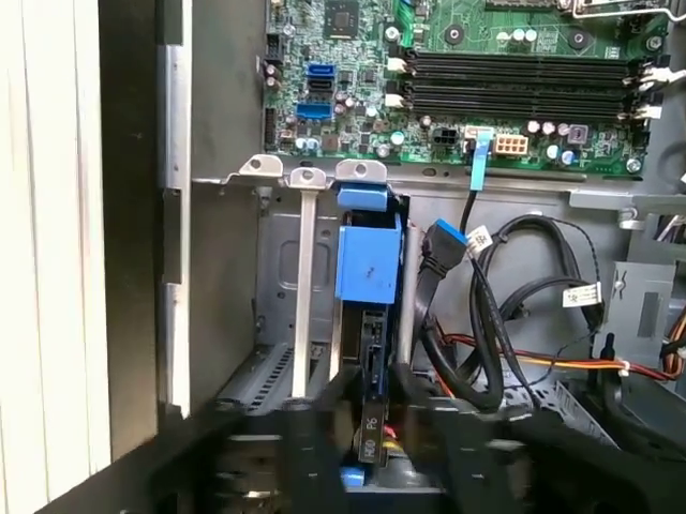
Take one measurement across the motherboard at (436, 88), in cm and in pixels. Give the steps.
True size ≈ 24.1 cm
Endpoints: (265, 88), (658, 88)
Apparent size = 658 − 265 = 393 px
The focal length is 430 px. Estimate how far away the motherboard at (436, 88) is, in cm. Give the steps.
Distance from the camera = focal length × true size ÷ apparent size = 430 × 24.1 ÷ 393 = 26.4 cm
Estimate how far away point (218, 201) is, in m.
0.221
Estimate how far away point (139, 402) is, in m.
0.148
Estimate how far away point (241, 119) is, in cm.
23.7
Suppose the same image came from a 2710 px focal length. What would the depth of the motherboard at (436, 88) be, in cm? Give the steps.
Distance from the camera = focal length × true size ÷ apparent size = 2710 × 24.1 ÷ 393 = 166.2 cm
